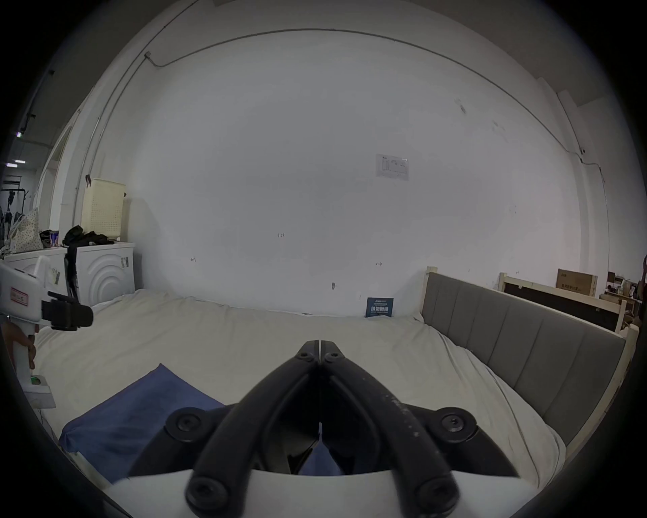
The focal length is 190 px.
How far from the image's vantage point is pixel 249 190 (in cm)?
110.5

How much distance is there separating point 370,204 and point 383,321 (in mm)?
705

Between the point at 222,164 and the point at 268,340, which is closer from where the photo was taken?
the point at 268,340

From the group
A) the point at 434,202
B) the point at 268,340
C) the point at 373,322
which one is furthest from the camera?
the point at 434,202

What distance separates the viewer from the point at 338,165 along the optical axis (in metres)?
1.10

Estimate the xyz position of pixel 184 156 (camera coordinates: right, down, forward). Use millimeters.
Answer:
(-1065, -785, 1074)

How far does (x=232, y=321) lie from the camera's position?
0.86 m

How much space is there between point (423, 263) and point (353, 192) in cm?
65.1

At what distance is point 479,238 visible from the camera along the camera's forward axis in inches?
45.52

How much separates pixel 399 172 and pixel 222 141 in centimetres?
124.1

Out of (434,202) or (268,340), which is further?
(434,202)

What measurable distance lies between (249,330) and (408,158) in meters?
1.39

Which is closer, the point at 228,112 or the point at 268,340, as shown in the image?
the point at 268,340

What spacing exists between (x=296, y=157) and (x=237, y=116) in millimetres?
600

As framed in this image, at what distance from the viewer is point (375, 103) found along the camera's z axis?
1.04 m

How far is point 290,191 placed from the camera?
111.0 centimetres

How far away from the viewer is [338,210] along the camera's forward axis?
3.693ft

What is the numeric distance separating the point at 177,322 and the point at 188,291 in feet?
1.73

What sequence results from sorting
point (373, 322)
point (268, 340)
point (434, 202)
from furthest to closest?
point (434, 202) → point (373, 322) → point (268, 340)

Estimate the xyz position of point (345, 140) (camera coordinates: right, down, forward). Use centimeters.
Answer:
(14.2, -76.8, 108.0)

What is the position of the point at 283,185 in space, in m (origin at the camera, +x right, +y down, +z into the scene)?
(-0.246, -0.451, 1.106)

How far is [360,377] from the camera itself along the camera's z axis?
7.0 cm

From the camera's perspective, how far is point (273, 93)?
1025mm
